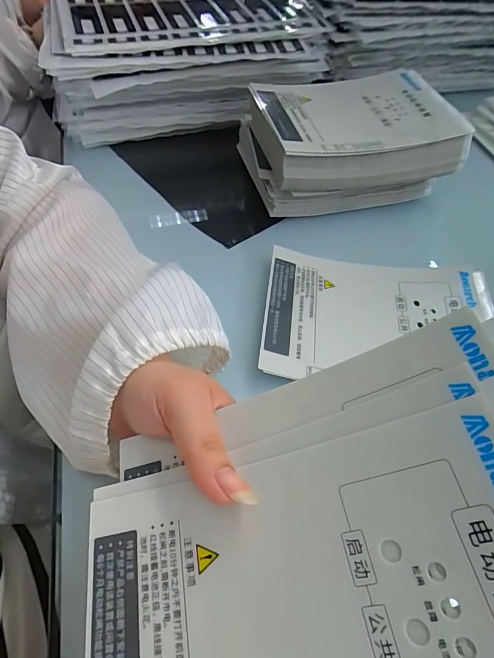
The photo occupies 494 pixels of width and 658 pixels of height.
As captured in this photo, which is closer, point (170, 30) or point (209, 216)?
point (170, 30)

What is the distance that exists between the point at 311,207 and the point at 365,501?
300 mm

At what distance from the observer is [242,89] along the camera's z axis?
0.42m

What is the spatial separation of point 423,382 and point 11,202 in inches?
11.18

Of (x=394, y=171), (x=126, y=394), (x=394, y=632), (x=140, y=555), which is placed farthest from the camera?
(x=394, y=171)

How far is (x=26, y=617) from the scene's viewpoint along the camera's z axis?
0.25m

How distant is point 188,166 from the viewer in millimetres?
489

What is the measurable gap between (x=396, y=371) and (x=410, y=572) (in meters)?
0.07

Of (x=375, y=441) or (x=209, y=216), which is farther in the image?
(x=209, y=216)

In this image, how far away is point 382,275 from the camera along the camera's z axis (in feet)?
1.11

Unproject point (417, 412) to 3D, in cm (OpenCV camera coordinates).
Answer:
(6.6, 3.2, 14.5)

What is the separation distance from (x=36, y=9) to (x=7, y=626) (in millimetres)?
1026

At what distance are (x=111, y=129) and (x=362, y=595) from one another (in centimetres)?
49.2

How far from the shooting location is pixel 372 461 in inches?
5.77

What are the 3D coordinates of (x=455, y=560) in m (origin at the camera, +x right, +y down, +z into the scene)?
(0.069, 0.077, 0.124)

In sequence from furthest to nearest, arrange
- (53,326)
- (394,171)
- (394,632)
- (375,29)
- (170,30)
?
(375,29), (170,30), (394,171), (53,326), (394,632)

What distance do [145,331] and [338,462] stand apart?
0.12 meters

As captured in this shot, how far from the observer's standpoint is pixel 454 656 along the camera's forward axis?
11.6 cm

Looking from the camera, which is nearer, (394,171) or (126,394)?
(126,394)

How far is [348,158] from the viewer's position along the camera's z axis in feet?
1.08

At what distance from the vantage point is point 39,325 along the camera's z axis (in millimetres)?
234

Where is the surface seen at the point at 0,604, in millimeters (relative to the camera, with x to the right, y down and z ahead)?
(-166, 185, 250)

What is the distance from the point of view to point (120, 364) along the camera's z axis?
0.19 meters
